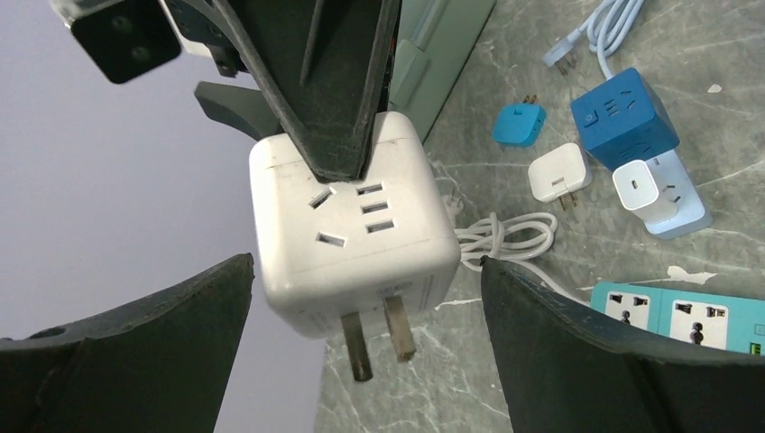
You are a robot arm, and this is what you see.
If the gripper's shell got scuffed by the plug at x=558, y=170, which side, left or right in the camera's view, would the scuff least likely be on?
left

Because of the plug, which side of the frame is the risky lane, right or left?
right

